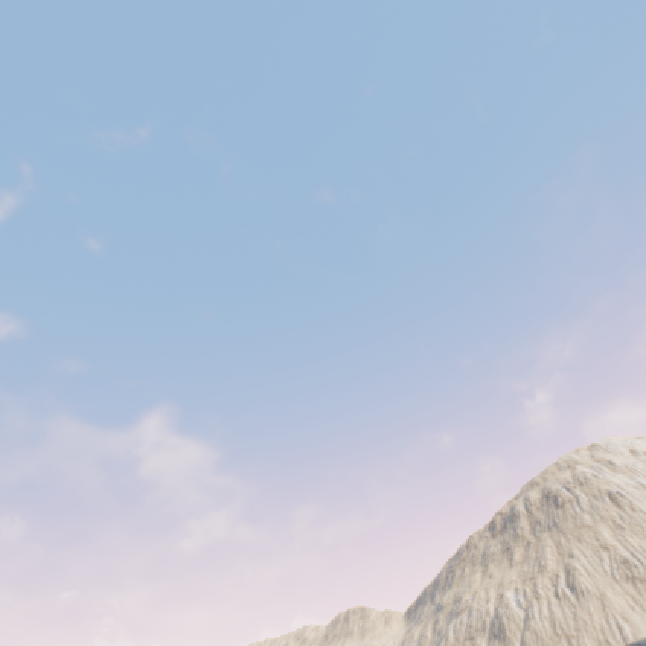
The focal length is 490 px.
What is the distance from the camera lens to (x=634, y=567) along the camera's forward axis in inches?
2581

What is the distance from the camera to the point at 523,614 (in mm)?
70763

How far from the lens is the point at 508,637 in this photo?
68328 millimetres

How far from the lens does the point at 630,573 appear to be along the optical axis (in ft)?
214

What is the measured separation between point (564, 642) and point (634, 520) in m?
25.4

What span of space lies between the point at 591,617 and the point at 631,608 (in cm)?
521

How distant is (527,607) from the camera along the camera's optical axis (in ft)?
234

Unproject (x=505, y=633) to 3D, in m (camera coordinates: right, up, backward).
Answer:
(27.89, -47.91, -69.34)

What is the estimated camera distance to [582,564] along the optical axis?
71.7m

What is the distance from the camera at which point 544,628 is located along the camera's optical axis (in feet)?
214

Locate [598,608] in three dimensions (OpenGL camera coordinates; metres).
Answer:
(38.08, -40.03, -62.61)

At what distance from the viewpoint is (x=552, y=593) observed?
2781 inches

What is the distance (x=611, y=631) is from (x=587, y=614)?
506 cm

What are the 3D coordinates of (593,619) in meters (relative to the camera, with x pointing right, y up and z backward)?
(36.82, -40.80, -61.46)

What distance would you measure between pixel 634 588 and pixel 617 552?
7549 millimetres

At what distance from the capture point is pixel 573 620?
63.3m
